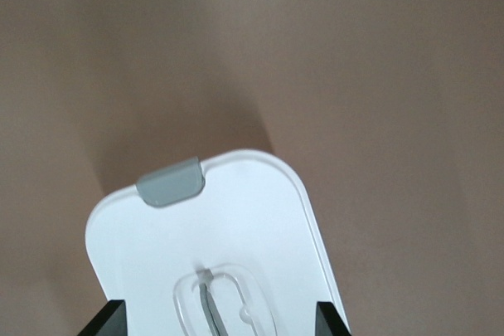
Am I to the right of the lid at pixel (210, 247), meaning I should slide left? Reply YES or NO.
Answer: YES.
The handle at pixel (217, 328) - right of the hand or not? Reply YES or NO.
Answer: NO.
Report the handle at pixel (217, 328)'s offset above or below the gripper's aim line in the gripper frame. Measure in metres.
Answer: Down: 0.083 metres.
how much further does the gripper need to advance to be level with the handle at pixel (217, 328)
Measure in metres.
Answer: About 0.150 metres.
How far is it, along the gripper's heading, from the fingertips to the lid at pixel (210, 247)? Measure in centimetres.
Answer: About 15.4 centimetres.
